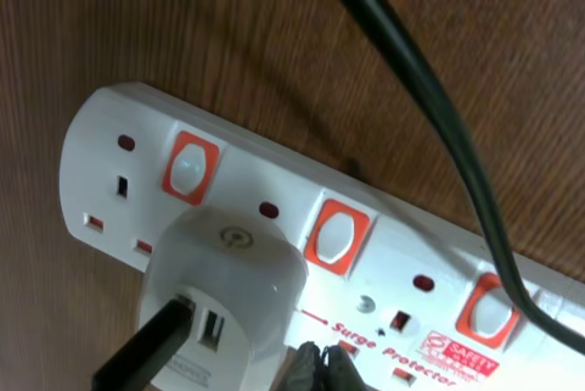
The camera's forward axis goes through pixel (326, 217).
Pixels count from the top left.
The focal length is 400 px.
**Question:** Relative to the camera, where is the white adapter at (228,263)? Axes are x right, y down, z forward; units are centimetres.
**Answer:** (-2.6, 1.2, 10.4)

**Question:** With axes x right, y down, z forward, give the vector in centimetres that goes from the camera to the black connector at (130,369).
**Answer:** (-4.5, 3.5, 9.0)

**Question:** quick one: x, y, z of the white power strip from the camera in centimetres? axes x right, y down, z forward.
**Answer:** (4.0, 4.4, 13.1)

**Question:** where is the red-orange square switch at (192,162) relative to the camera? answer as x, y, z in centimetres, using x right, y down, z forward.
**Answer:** (-4.4, -1.8, 13.1)

